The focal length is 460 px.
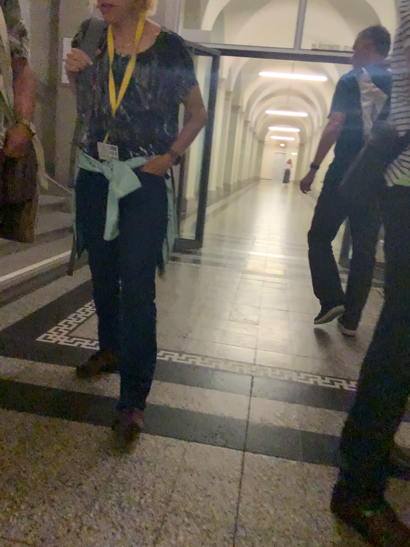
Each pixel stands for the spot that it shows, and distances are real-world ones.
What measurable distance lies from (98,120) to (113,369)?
1.07 meters

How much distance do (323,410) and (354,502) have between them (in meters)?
0.63

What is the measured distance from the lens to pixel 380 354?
49.7 inches

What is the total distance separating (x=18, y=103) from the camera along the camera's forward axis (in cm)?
153

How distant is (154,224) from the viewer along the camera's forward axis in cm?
169

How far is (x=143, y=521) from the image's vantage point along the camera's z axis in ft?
4.12

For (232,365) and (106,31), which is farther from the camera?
(232,365)

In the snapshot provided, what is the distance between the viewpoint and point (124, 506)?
1.30m

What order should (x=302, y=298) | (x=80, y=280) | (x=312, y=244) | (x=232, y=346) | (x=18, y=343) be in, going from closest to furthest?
(x=18, y=343), (x=232, y=346), (x=312, y=244), (x=80, y=280), (x=302, y=298)

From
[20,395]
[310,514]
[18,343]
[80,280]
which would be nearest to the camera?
[310,514]

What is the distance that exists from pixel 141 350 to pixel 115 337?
1.23ft

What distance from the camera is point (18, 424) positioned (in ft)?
5.34

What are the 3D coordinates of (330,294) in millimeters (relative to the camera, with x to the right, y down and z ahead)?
(767, 125, 2820)

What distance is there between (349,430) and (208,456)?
500 millimetres

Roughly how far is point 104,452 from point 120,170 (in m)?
0.95

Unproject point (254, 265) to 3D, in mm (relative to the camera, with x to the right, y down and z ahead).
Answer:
(488, -77, 4548)

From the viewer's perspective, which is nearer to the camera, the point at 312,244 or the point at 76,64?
the point at 76,64

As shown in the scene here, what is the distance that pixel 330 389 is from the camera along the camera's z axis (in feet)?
7.01

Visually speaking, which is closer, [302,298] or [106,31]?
[106,31]

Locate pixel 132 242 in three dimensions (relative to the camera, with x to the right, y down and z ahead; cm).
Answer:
(-27, -12, 173)

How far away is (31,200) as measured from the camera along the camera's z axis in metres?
1.71

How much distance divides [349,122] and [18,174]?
181 cm

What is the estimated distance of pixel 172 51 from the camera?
1.59 m
